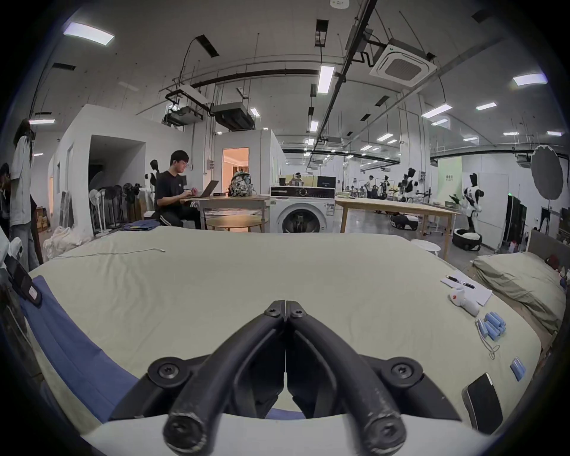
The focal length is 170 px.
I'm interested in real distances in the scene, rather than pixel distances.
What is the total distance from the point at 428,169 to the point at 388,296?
23.198 feet

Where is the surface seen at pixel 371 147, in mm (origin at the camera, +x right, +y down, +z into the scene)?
(4312, -4005, 7062)

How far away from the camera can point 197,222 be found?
200.6 cm

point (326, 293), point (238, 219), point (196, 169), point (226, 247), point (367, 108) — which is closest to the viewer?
point (326, 293)

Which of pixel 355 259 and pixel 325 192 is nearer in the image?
pixel 355 259

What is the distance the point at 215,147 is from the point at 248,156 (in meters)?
1.42

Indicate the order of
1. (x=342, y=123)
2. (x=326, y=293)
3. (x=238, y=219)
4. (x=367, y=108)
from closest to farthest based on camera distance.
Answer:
(x=326, y=293)
(x=238, y=219)
(x=367, y=108)
(x=342, y=123)

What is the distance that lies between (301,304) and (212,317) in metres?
0.21

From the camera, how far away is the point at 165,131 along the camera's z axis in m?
4.09

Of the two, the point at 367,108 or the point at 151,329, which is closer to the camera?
the point at 151,329

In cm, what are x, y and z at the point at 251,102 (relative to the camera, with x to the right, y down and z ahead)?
(-152.8, -576.2, 627.7)

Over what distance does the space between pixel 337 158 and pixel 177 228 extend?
26.473 ft

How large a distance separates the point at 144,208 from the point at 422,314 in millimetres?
5641

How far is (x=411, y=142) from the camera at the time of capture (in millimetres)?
4595

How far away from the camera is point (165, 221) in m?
1.46

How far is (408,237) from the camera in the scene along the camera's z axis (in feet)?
9.88

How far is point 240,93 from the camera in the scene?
5.41m

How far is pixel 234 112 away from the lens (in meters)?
4.41

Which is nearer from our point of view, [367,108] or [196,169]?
[196,169]

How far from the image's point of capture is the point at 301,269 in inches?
22.43

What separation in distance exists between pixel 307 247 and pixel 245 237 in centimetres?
34.1

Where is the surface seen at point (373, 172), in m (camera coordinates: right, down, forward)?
(4.241, -2.639, 7.101)

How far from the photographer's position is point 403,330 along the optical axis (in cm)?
26.7
